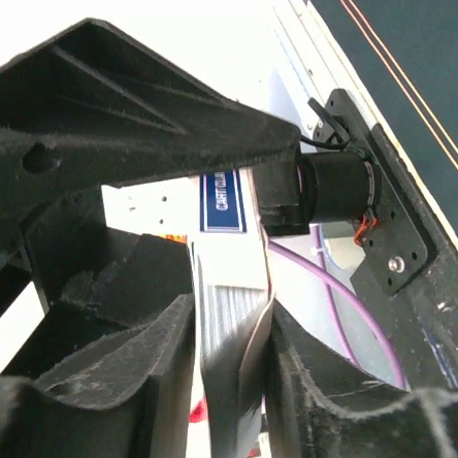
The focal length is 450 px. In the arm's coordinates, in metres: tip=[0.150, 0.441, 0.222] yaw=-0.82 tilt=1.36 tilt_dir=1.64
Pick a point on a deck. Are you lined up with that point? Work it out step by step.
Deck: at (217, 293)
Spot straight below the gripper: (223, 326)
Error right in the image ≈ 0.033 m
Error up in the image ≈ 0.021 m
Image right, in the arm's axes = (cos(yaw), sin(yaw)) = (cos(-0.82), sin(-0.82)) = (0.682, -0.731)
Image up, in the arm's axes = (-sin(yaw), cos(yaw)) = (0.731, 0.682)
Move = error right · image right + error up · image up = 0.033 · (0.682, -0.731) + 0.021 · (0.731, 0.682) = (0.038, -0.010) m
New position = tip + move = (0.150, 0.441) + (0.038, -0.010) = (0.188, 0.431) m
Length of the move = √(0.038² + (-0.010)²) = 0.039 m
Lined up (within 0.02 m)? 0.039 ≥ 0.02, so no
